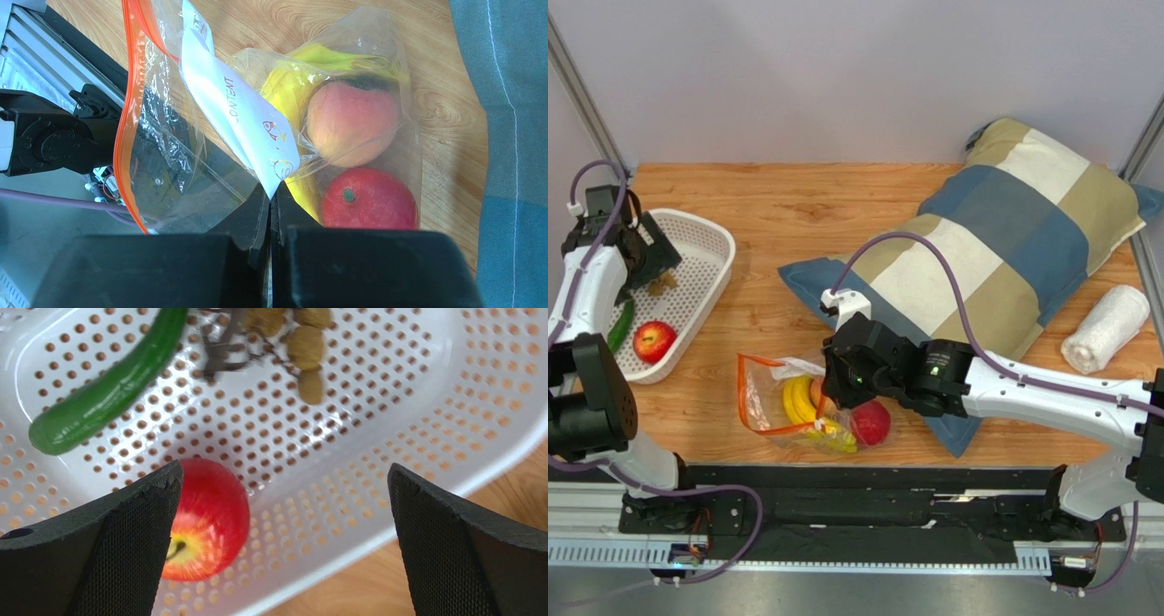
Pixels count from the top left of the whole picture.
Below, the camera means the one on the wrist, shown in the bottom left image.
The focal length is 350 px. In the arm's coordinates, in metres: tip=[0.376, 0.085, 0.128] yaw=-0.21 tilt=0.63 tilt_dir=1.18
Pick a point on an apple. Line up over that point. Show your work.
Apple: pixel (209, 516)
Where the gripper would land: (266, 413)
Gap right in the picture ≈ -0.039 m
Gap up in the picture ≈ -0.050 m
Picture right, in the arm's axes = (cos(yaw), sin(yaw)) = (cos(-0.21), sin(-0.21)) = (0.978, -0.208)
Picture up, in the arm's axes = (-sin(yaw), cos(yaw)) = (0.208, 0.978)
Move = gap right × picture right + gap up × picture up = -0.039 × (0.978, -0.208) + (-0.050) × (0.208, 0.978) = (-0.049, -0.041) m
New position = tip + move = (0.376, 0.085) + (-0.049, -0.041) = (0.327, 0.044) m
Distance to move = √((-0.049)² + (-0.041)²) = 0.064 m
Already lined up (within 0.02 m)? 0.064 ≥ 0.02, so no
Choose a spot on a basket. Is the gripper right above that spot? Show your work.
Basket: pixel (502, 416)
Where the gripper would land: (266, 413)
Gap right in the picture ≈ 0.149 m
Gap up in the picture ≈ 0.008 m
Picture right, in the arm's axes = (cos(yaw), sin(yaw)) = (cos(-0.21), sin(-0.21)) = (0.978, -0.208)
Picture up, in the arm's axes = (-sin(yaw), cos(yaw)) = (0.208, 0.978)
Move = gap right × picture right + gap up × picture up = 0.149 × (0.978, -0.208) + 0.008 × (0.208, 0.978) = (0.147, -0.023) m
New position = tip + move = (0.376, 0.085) + (0.147, -0.023) = (0.523, 0.062) m
Distance to move = √(0.147² + (-0.023)²) = 0.149 m
Lined up (within 0.02 m)? 0.149 ≥ 0.02, so no
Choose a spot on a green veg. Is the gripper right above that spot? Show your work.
Green veg: pixel (108, 396)
Where the gripper would land: (266, 413)
Gap right in the picture ≈ -0.101 m
Gap up in the picture ≈ 0.019 m
Picture right, in the arm's axes = (cos(yaw), sin(yaw)) = (cos(-0.21), sin(-0.21)) = (0.978, -0.208)
Picture up, in the arm's axes = (-sin(yaw), cos(yaw)) = (0.208, 0.978)
Move = gap right × picture right + gap up × picture up = -0.101 × (0.978, -0.208) + 0.019 × (0.208, 0.978) = (-0.095, 0.040) m
New position = tip + move = (0.376, 0.085) + (-0.095, 0.040) = (0.281, 0.125) m
Distance to move = √((-0.095)² + 0.040²) = 0.103 m
Lined up (within 0.02 m)? 0.103 ≥ 0.02, so no
